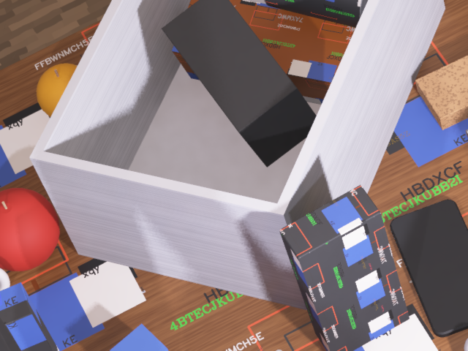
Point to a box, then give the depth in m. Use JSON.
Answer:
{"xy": [242, 77], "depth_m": 1.921}

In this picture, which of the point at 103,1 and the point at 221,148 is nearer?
the point at 221,148

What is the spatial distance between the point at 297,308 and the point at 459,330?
16.0 cm

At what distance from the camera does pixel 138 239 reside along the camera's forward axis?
76.52 inches

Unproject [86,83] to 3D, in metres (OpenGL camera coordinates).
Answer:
(-0.142, 0.088, -1.943)

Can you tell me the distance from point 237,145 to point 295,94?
0.166 m

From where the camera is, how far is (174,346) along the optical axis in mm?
1939

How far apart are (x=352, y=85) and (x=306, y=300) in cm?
20.8

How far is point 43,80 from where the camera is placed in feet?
6.874

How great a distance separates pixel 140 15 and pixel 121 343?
33.8 cm

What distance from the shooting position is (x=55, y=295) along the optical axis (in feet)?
6.569

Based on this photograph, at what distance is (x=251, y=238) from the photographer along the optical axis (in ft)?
6.073

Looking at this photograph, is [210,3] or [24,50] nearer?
[210,3]

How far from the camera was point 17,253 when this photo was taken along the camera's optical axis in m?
1.974

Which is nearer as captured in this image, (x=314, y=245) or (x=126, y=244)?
(x=314, y=245)

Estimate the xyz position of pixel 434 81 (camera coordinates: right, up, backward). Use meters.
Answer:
(0.202, 0.094, -2.028)

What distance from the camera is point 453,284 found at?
1.903 m

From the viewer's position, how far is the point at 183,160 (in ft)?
6.759
